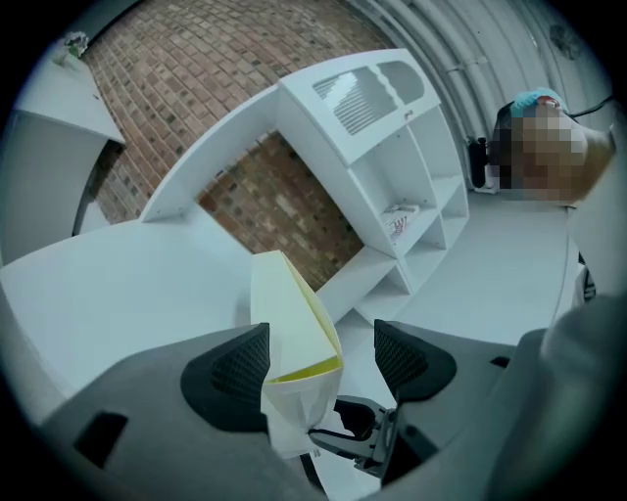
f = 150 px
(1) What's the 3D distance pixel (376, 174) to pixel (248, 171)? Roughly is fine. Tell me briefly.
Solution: Around 59cm, point to point.
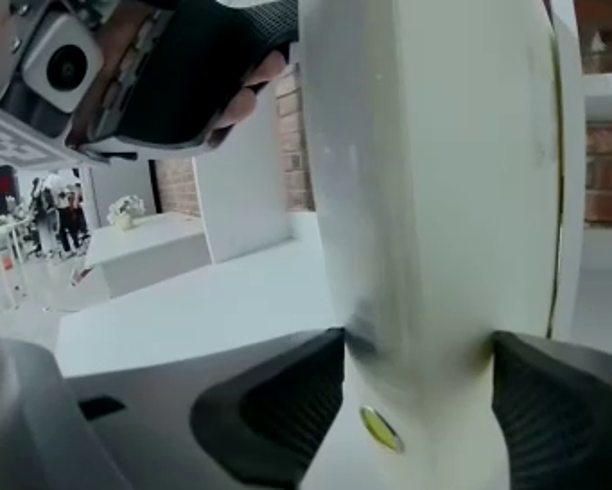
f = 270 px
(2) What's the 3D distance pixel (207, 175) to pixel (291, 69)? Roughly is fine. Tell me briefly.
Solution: Around 39cm, point to point.
